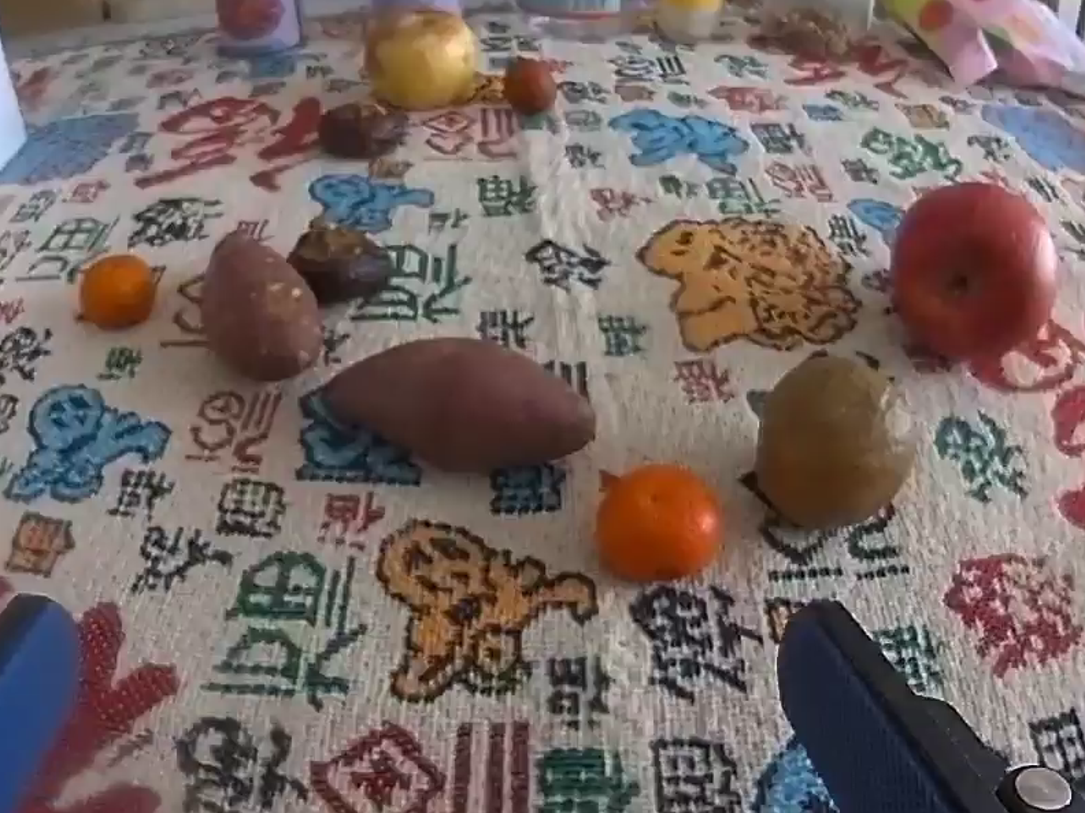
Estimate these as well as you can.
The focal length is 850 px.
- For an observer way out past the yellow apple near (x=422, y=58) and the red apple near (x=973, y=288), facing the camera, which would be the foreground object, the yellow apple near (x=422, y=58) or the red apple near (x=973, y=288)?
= the yellow apple
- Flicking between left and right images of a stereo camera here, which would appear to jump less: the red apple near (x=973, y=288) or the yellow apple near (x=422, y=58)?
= the yellow apple
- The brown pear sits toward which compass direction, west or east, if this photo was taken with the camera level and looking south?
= west
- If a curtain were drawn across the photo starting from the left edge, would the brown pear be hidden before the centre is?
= no
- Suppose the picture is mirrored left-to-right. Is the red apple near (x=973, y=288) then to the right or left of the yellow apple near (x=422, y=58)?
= left
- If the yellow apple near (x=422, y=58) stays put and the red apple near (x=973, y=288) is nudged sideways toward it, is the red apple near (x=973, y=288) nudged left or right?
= left
